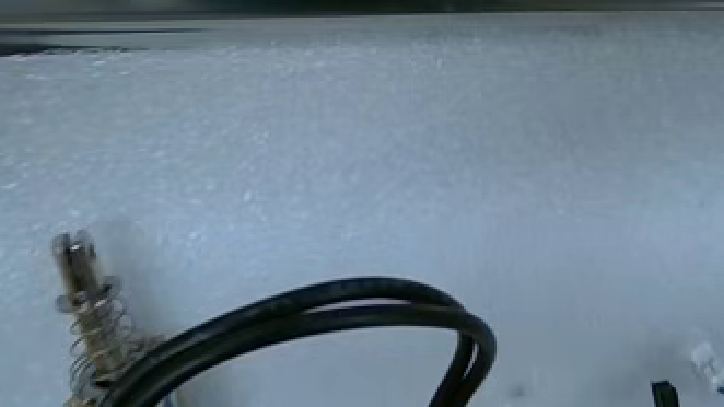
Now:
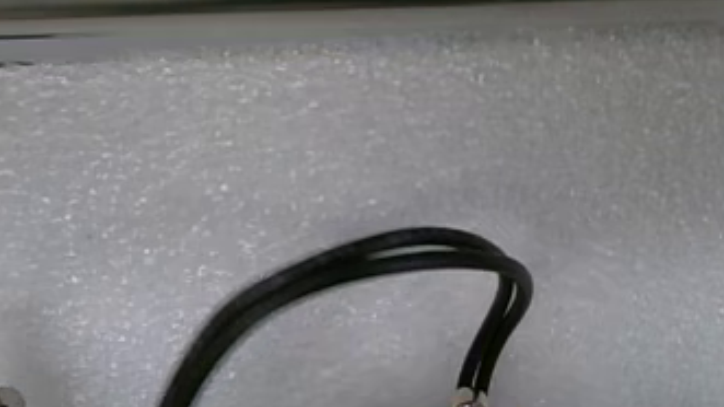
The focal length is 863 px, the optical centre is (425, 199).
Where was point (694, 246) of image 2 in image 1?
[590, 182]
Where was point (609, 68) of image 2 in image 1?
[527, 56]
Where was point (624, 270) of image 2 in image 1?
[541, 199]
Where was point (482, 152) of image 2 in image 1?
[441, 113]
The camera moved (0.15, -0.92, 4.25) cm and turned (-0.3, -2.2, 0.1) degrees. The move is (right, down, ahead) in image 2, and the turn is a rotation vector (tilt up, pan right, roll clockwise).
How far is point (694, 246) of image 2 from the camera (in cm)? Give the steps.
Match in image 1: (590, 182)
Lens distortion: small
With the camera's turn undone = (590, 182) rotated by (0.3, 2.2, -0.1) degrees = (625, 177)
Parallax in x = 625 − 694 = -69 px
Pixels from centre = 625 − 425 = 200 px
Depth = (focal length × move right − pixels from centre × move ahead) ÷ parallax = (863 × 0.15 − 200 × 4.25) ÷ (-69) = (129.45 − 850) ÷ (-69) = -720.55 ÷ (-69) = 10.4 cm
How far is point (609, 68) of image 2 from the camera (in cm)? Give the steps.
Match in image 1: (527, 56)
Lens distortion: small
With the camera's turn undone = (527, 56) rotated by (0.3, 2.2, -0.1) degrees = (561, 50)
Parallax in x = 561 − 609 = -48 px
Pixels from centre = 561 − 425 = 136 px
Depth = (focal length × move right − pixels from centre × move ahead) ÷ parallax = (863 × 0.15 − 136 × 4.25) ÷ (-48) = (129.45 − 578) ÷ (-48) = -448.55 ÷ (-48) = 9.3 cm
